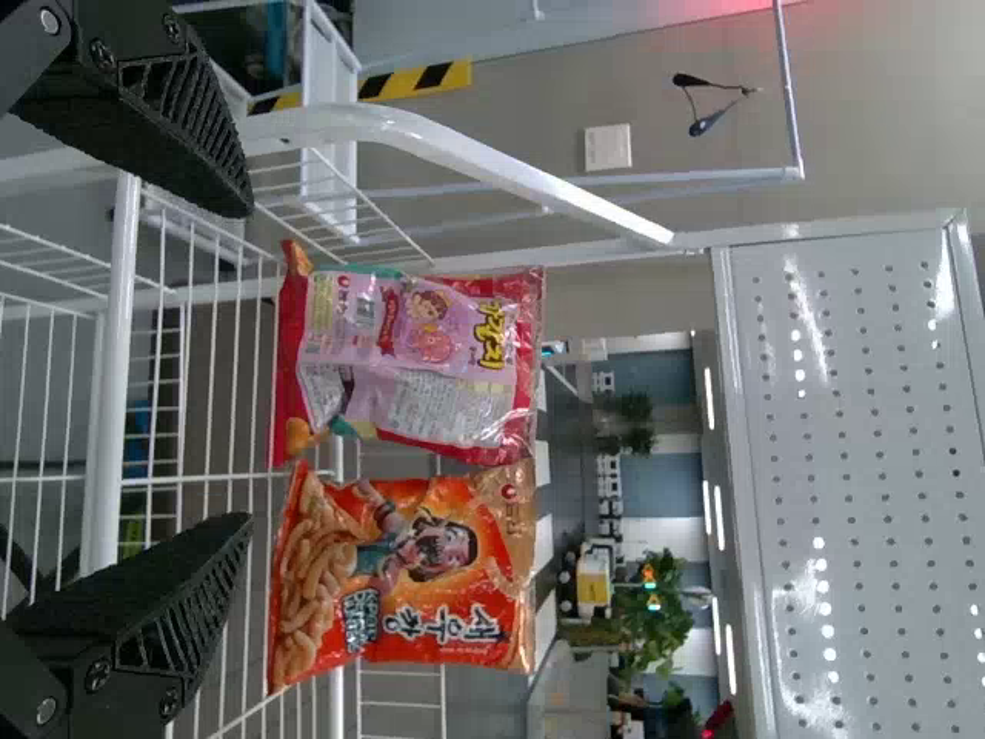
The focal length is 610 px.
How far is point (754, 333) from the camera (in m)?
0.49
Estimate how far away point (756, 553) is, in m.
0.46
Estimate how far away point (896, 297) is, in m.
0.47
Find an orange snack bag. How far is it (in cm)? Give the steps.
Position in the image: (394, 570)
Edges: (270, 576), (530, 574)
Size in the image = sqrt((530 - 270)^2 + (576 - 574)^2) = 260 px
Real size: about 19.8 cm
Distance from the camera = focal length * real size / size in the image = 610 * 19.8 / 260 = 46.5 cm
